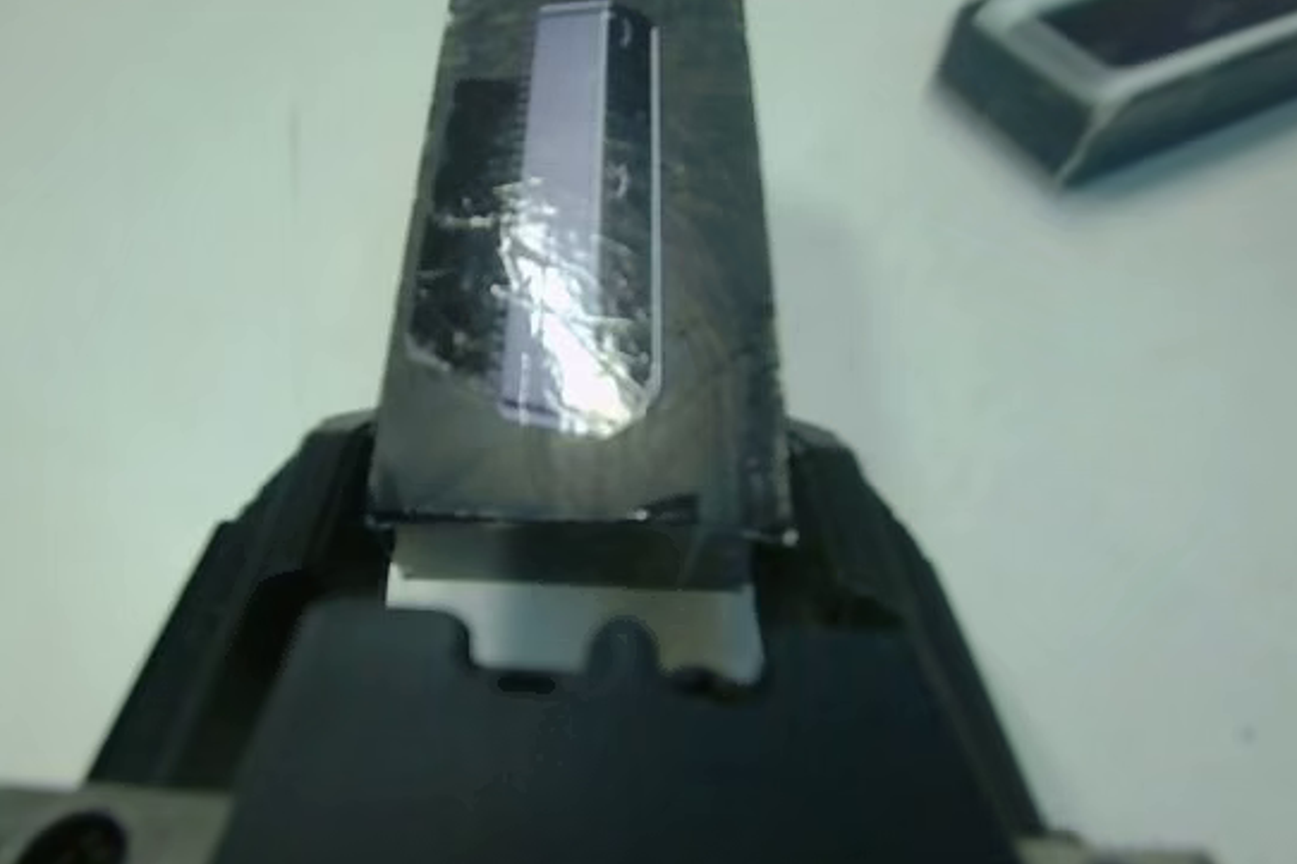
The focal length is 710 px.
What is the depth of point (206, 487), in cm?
15.6
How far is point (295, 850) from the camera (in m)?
0.04
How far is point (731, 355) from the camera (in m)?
0.09
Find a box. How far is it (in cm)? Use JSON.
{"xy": [585, 400], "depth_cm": 8.8}
